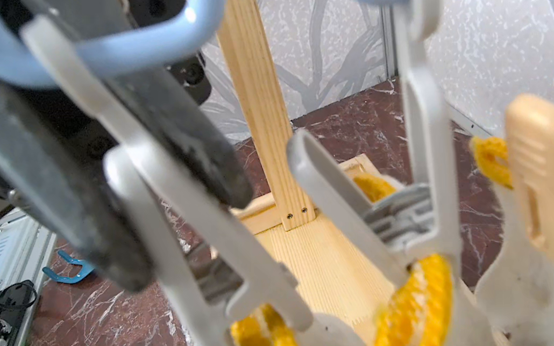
Input: Which is closer to where the photo was taken from, the spot at pixel (x=514, y=55) or the spot at pixel (x=263, y=71)?
Output: the spot at pixel (x=263, y=71)
Input: Which is closer to where the photo was taken from, the spot at pixel (x=485, y=77) or the spot at pixel (x=448, y=150)?
Output: the spot at pixel (x=448, y=150)
Input: Which is closer to where the photo was taken from, the spot at pixel (x=163, y=319) or the spot at pixel (x=278, y=113)?
Output: the spot at pixel (x=278, y=113)
Input: Report the point-to-point distance between the spot at pixel (x=448, y=150) and the spot at pixel (x=485, y=77).
Output: 0.552m
Input: For the log: distance between the spot at pixel (x=263, y=71) and the spot at pixel (x=278, y=113)?
Output: 0.049m
Input: Depth estimate for the spot at pixel (x=44, y=326), please.
Output: 0.527m
Input: Report the point-to-point distance between the spot at pixel (x=44, y=326) and the spot at pixel (x=514, y=55).
Output: 0.729m
